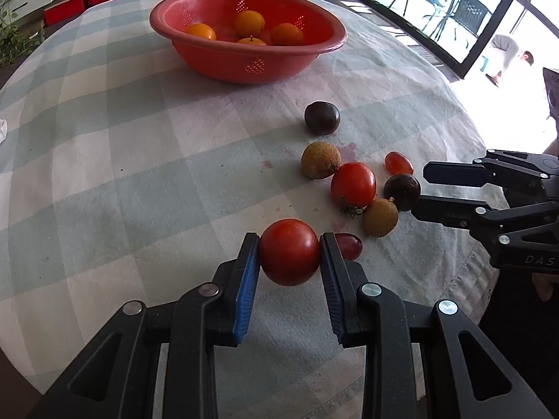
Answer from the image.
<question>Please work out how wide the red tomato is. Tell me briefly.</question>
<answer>It measures about 2.7 cm.</answer>
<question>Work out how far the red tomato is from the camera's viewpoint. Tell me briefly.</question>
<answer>10.6 cm or so.</answer>
